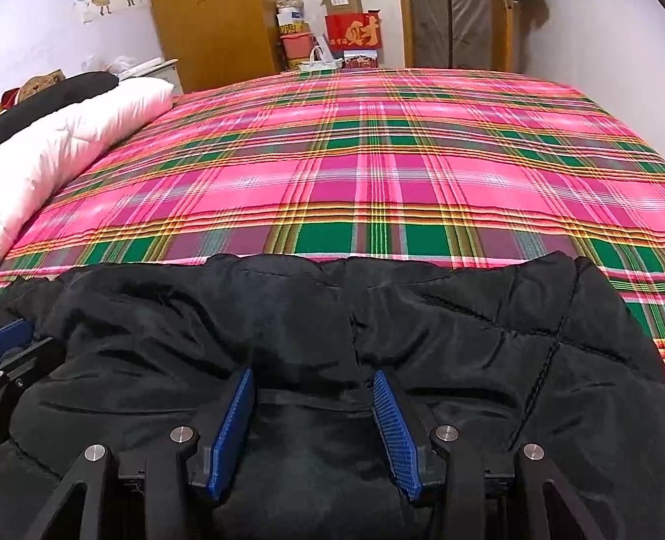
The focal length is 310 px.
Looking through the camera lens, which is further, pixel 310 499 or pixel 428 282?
pixel 428 282

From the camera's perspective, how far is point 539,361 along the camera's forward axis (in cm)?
11.6

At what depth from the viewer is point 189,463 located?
59 mm

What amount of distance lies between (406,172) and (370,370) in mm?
239

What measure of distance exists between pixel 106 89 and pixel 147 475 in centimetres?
100.5

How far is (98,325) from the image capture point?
0.12 m

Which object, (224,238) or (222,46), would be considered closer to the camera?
(224,238)

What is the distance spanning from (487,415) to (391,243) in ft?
0.48

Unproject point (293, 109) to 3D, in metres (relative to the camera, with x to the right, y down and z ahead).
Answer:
(-0.071, -0.316, 0.533)

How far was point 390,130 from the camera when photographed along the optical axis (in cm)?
39.9

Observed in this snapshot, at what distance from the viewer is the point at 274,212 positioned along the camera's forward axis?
0.28m

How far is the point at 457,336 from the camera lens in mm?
129

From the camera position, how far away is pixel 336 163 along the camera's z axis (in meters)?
0.33

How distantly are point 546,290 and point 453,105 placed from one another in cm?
49.1

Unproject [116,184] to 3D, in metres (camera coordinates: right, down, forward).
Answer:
(-0.377, -0.164, 0.424)

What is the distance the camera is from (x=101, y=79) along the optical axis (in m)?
0.57

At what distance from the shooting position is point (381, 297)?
14.2 cm

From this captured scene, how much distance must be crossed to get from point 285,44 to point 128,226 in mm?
2177

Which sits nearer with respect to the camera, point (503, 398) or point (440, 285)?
point (503, 398)

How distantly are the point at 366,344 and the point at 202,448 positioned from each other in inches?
3.32

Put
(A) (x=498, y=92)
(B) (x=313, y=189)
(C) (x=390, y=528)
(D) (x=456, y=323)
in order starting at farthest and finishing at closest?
1. (A) (x=498, y=92)
2. (B) (x=313, y=189)
3. (D) (x=456, y=323)
4. (C) (x=390, y=528)

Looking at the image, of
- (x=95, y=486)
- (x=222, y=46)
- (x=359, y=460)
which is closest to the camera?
(x=95, y=486)

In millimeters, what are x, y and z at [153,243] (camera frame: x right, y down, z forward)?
(-181, -32, 272)
